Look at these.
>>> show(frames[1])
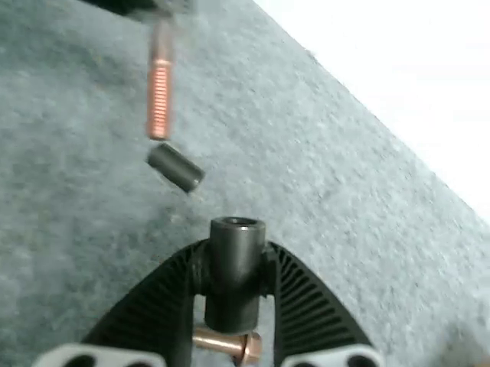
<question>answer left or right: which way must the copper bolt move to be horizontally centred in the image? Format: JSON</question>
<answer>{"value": "right"}</answer>
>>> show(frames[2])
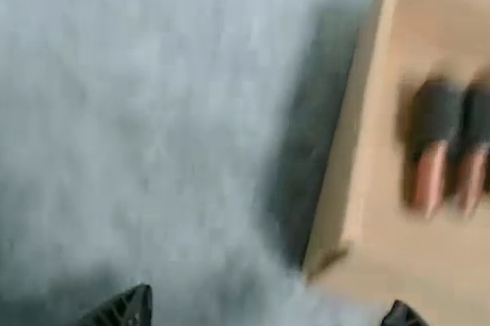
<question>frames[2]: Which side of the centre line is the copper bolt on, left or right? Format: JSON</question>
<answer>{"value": "right"}</answer>
